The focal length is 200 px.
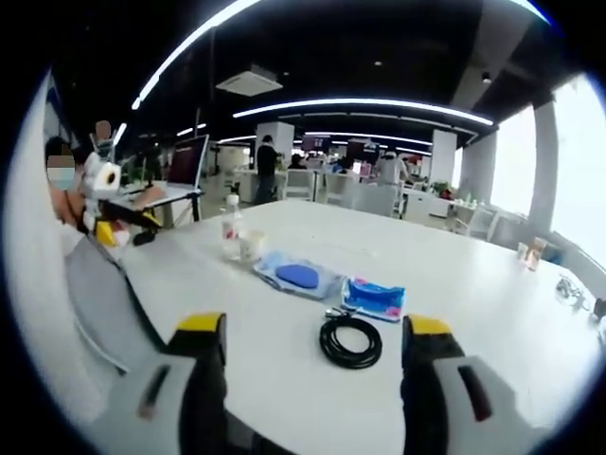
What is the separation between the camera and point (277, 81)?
2.800 meters

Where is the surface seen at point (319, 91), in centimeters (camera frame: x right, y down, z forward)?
(16.9, -301.6, 356.9)

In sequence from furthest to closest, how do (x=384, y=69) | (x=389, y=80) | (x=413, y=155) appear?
1. (x=413, y=155)
2. (x=389, y=80)
3. (x=384, y=69)

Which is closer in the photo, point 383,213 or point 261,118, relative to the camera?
point 383,213

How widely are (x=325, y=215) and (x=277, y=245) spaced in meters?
0.457

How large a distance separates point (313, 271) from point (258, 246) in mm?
153

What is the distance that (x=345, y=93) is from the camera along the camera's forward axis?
350.3 cm

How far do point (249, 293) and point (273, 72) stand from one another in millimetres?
3708

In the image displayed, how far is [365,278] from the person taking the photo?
0.497m

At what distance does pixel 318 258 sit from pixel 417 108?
4779mm

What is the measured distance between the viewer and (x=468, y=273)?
1.690 ft

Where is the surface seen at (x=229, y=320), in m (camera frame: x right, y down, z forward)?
(-0.151, 0.167, 0.315)

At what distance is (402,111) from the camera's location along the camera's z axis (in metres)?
3.955

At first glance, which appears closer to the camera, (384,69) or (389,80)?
(384,69)

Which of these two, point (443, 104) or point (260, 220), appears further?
point (443, 104)

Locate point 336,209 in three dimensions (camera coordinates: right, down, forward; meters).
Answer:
(0.154, -0.129, 1.226)

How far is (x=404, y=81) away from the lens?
95.17 inches

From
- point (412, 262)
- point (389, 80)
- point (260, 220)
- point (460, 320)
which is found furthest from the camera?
point (389, 80)

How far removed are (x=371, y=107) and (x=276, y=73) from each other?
2653 mm

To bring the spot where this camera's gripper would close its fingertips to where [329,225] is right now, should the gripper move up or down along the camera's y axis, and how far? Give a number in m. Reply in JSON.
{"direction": "up", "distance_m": 0.077}

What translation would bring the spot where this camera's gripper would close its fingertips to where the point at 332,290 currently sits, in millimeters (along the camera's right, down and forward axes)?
(34, 76, 288)

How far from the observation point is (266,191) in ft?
12.782

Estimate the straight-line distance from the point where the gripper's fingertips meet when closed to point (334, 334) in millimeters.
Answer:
209

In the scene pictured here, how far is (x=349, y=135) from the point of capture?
18.380ft

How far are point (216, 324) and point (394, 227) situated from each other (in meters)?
0.982

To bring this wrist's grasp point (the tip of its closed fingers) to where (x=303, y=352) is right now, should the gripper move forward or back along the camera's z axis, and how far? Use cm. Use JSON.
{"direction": "forward", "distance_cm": 14.3}

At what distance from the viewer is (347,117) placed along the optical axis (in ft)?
16.746
